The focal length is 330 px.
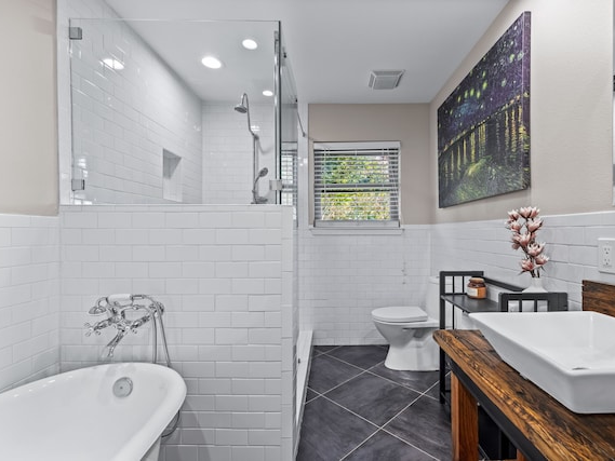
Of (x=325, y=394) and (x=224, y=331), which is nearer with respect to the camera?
(x=224, y=331)

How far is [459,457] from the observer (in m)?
1.08

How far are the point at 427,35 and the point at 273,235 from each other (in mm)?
1823

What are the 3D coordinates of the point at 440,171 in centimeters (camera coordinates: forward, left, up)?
(308, -127, 57)

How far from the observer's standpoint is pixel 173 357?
5.37ft

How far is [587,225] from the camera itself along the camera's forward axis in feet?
4.37

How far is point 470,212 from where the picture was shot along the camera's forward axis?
249 cm

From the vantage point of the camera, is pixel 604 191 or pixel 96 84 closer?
pixel 604 191

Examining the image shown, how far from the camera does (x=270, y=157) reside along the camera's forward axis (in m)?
1.77

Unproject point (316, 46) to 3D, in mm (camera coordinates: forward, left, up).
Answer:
(2403, -65, 1357)

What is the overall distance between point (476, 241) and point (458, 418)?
1571 millimetres

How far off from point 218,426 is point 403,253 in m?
2.40

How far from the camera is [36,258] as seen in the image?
1.53m

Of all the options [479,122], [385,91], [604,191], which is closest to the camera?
[604,191]

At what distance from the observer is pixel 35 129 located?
1.52 meters

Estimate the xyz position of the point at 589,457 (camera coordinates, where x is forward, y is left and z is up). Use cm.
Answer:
(56, -49, -40)

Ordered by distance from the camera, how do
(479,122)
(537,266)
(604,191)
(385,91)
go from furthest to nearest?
(385,91), (479,122), (537,266), (604,191)

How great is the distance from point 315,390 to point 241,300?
1284mm

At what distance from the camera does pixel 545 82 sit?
5.30ft

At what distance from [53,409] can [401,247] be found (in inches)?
115

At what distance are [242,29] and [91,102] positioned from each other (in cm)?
88

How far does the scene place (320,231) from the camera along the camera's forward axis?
3426 millimetres

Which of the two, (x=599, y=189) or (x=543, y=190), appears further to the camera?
(x=543, y=190)
